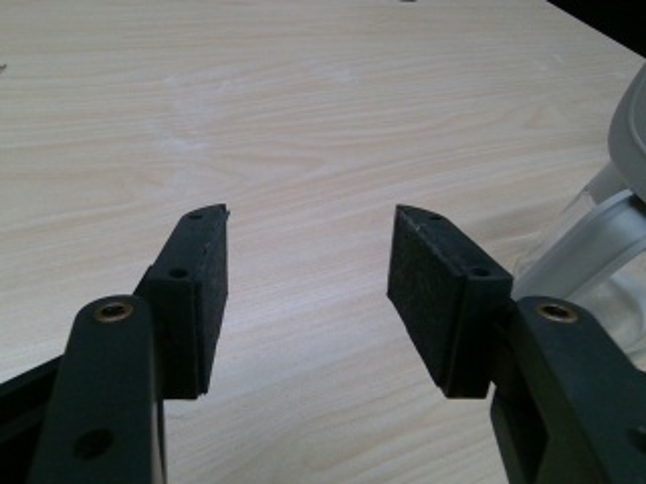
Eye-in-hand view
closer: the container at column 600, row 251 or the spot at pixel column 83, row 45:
The container at column 600, row 251.
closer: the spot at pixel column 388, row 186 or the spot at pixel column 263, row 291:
The spot at pixel column 263, row 291.
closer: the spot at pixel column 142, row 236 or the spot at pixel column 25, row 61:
The spot at pixel column 142, row 236.
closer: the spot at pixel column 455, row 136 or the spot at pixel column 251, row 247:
The spot at pixel column 251, row 247.
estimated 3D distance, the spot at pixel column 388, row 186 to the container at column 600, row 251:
14 cm.
